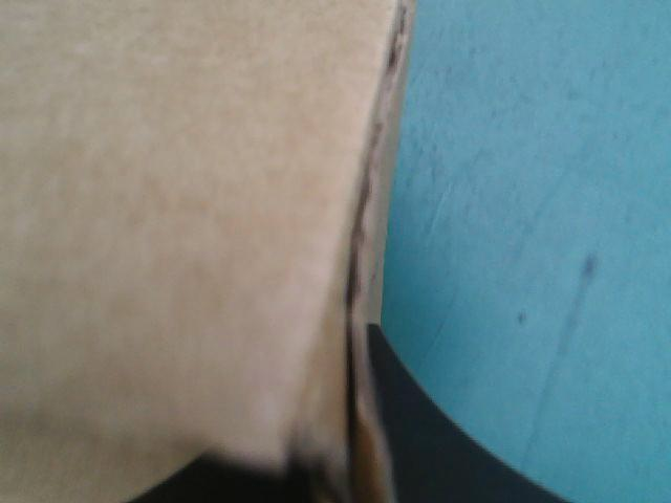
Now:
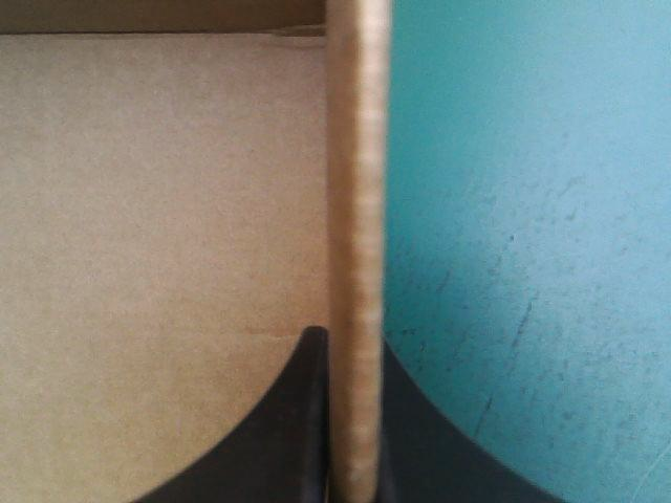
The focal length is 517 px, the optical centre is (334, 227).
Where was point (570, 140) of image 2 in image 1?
out of view
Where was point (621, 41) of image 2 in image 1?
out of view
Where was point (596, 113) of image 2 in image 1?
out of view
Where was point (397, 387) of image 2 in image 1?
on the gripper
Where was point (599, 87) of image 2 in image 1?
out of view
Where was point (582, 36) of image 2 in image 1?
out of view
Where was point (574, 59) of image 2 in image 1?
out of view
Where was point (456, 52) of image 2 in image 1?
out of view
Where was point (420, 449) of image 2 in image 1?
on the gripper
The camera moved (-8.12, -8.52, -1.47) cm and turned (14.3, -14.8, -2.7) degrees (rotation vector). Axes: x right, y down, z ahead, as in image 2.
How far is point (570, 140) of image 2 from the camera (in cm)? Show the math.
In image 1: out of view, so can't triangulate
Depth by eye ~ 30.5 cm
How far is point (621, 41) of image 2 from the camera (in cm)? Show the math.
In image 1: out of view, so can't triangulate
Depth by eye ~ 31.0 cm
